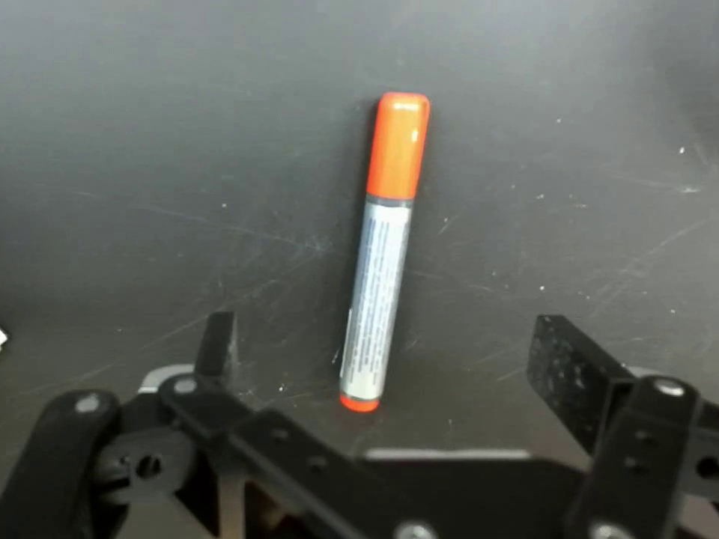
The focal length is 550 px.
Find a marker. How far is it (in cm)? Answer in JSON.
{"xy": [392, 169], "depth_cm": 19.9}
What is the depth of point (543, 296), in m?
0.234
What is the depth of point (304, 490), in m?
0.080
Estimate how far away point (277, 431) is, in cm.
9.4
